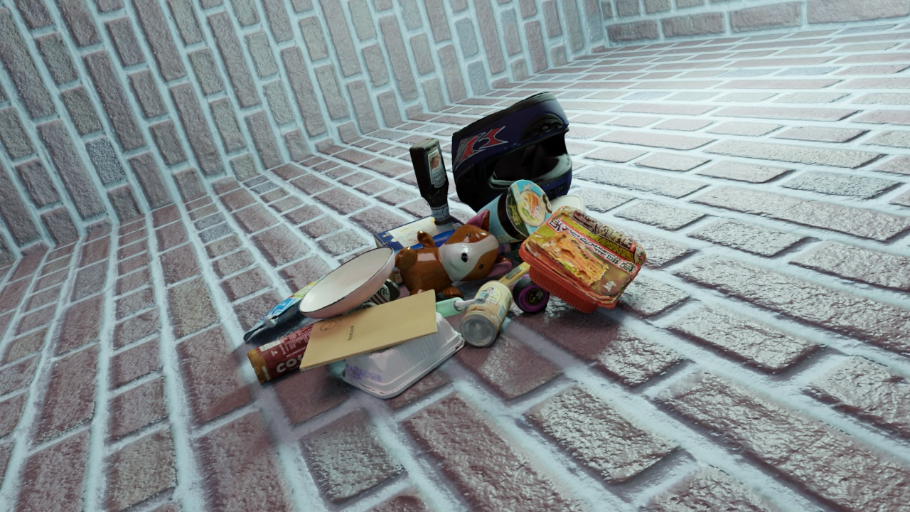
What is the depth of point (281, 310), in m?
1.249
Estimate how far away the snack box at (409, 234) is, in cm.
143.6
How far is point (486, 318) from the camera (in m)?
0.993
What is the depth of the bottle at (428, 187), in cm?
134.6
